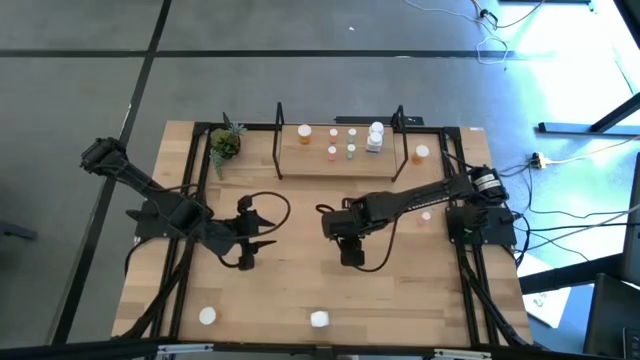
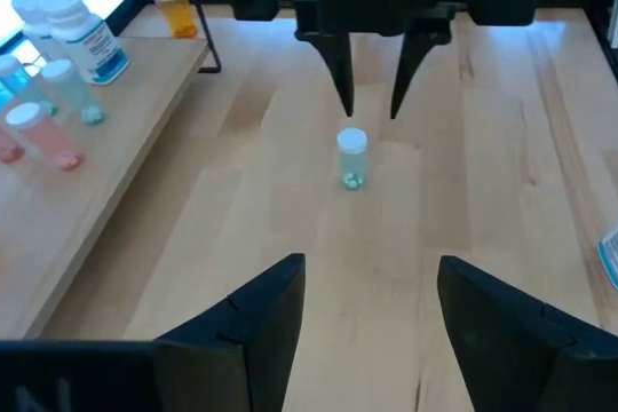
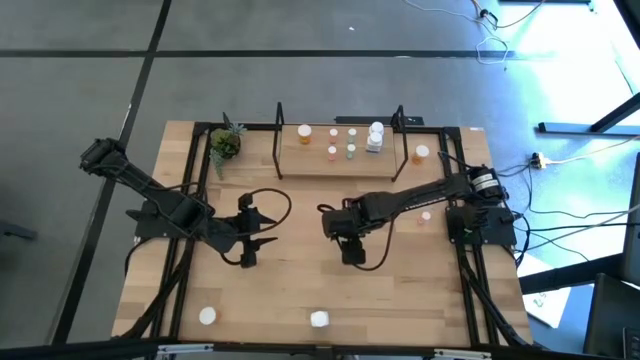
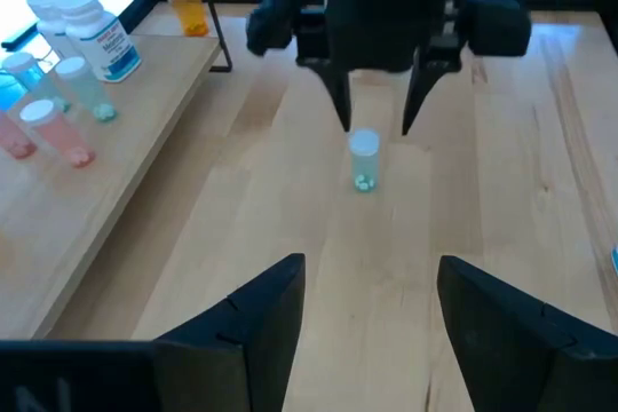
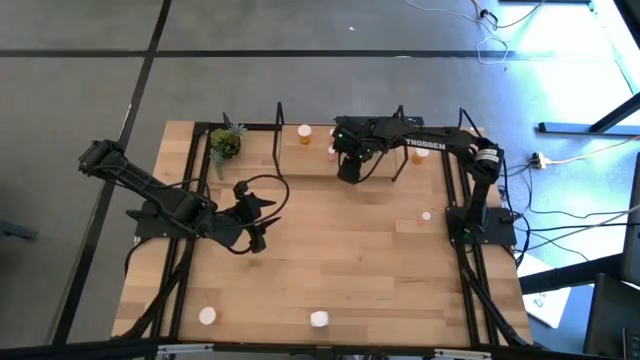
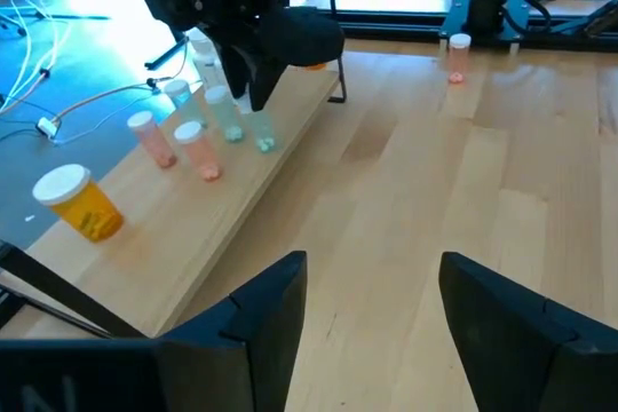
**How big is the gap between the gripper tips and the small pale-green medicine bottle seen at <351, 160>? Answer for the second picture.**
0.236 metres

